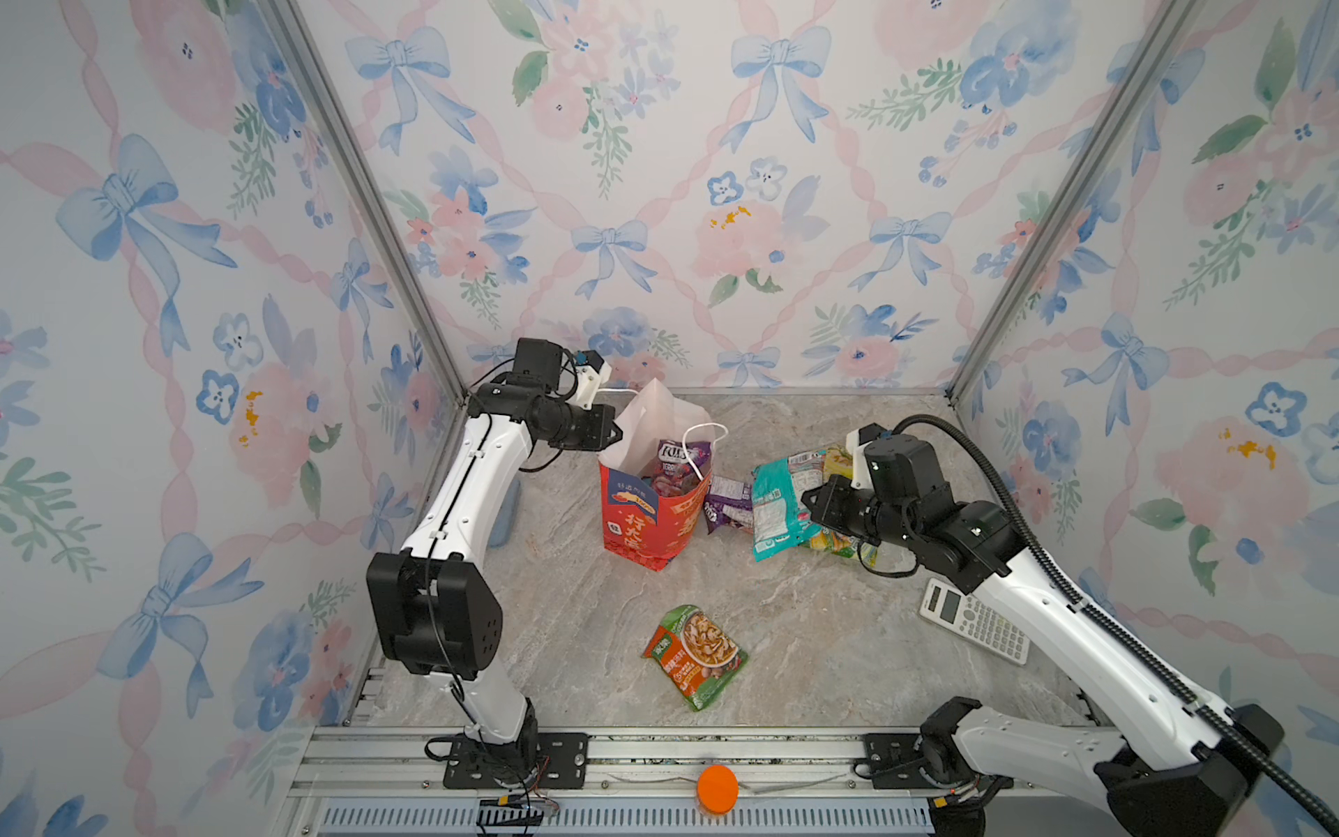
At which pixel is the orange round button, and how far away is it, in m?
(717, 785), 0.659 m
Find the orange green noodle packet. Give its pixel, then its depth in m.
(701, 660), 0.839 m
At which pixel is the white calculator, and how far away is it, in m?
(932, 605), 0.892 m
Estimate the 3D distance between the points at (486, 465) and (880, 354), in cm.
96.7
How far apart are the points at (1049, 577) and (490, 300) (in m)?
1.036
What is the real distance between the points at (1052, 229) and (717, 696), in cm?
98.7
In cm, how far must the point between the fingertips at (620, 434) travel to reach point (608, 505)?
11.6
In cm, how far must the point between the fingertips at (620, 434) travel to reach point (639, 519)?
14.2
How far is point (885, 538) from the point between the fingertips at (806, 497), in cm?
16.5
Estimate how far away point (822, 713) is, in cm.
80.2
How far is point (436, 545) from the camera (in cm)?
46.9
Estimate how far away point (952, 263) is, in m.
1.023
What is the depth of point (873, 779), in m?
0.738
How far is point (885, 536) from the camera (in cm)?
59.4
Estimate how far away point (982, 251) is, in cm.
100.3
